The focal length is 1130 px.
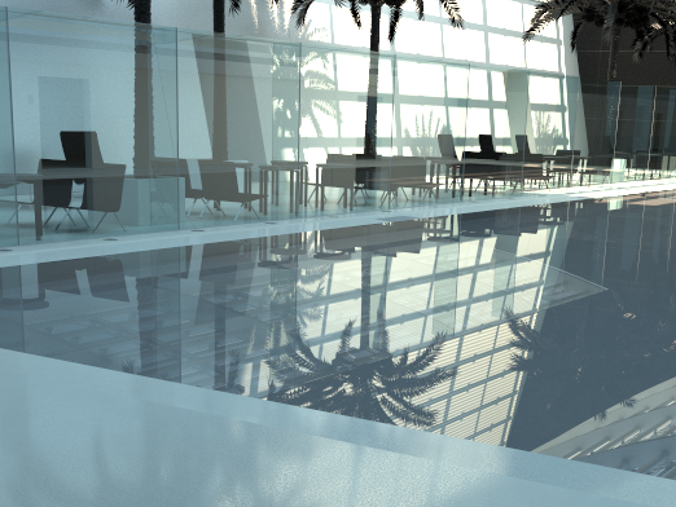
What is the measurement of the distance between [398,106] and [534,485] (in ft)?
52.1

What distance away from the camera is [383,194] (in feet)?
67.1

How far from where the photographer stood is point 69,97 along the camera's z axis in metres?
14.1

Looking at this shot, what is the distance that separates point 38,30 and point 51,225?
7.29ft

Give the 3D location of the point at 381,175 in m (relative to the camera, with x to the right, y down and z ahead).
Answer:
(0.77, -1.34, 20.33)

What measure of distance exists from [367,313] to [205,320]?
57.5 inches

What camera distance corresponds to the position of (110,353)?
314 inches

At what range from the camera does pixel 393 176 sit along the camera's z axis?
20.7m

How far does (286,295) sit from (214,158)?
604 centimetres

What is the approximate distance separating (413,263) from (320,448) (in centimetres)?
800

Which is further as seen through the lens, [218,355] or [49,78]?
[49,78]

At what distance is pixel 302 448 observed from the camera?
5.64m

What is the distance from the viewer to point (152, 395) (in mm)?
6739

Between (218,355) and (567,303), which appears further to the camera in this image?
(567,303)

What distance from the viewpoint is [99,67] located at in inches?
571

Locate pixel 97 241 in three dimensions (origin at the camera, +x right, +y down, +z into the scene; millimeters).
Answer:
(-2990, -133, 14355)

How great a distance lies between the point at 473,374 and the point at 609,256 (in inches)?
303

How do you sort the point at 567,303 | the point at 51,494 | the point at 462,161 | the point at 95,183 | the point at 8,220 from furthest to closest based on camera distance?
the point at 462,161 > the point at 95,183 > the point at 8,220 > the point at 567,303 > the point at 51,494

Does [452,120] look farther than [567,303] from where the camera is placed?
Yes

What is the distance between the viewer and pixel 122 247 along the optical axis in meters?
14.0

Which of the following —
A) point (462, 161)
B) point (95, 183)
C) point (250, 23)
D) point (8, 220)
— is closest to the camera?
point (8, 220)

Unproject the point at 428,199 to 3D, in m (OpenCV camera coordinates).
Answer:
(1.71, -0.99, 21.85)

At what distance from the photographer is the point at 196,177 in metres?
16.2
